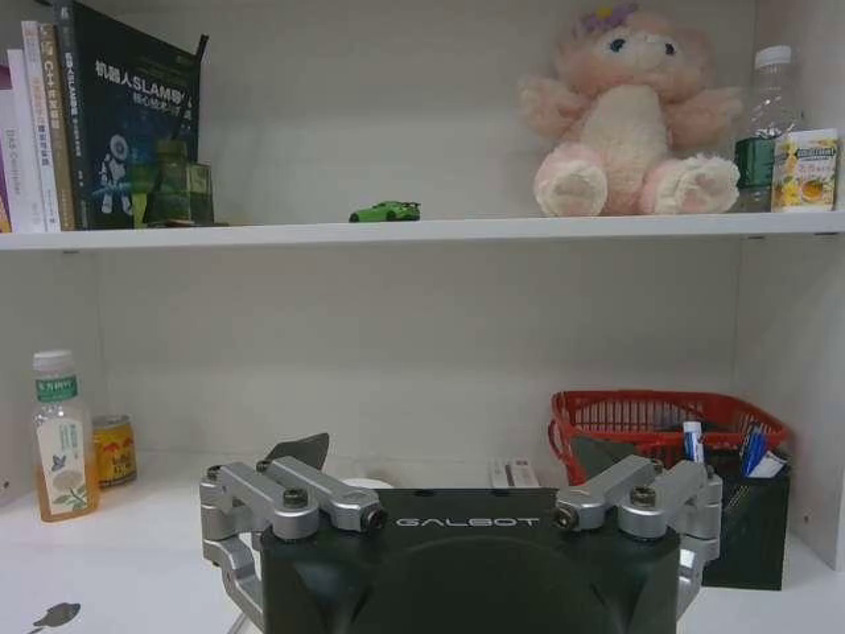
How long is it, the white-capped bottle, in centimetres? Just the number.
20.7

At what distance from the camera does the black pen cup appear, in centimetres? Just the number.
47.1

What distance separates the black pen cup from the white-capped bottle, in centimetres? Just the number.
74.4

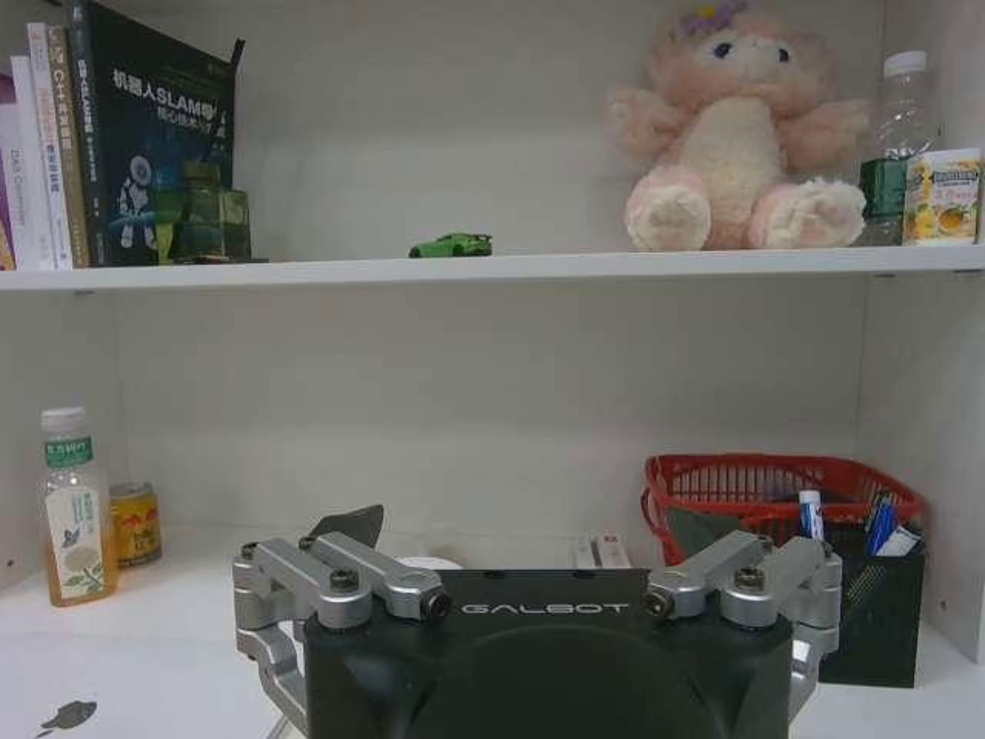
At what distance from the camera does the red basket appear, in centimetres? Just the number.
72.1

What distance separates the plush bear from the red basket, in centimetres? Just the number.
40.7

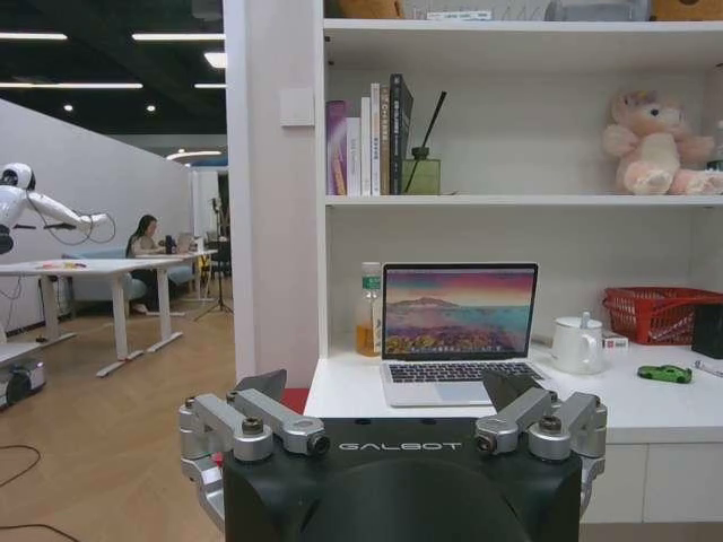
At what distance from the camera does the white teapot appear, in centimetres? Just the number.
83.5

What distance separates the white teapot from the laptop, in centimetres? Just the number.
23.2

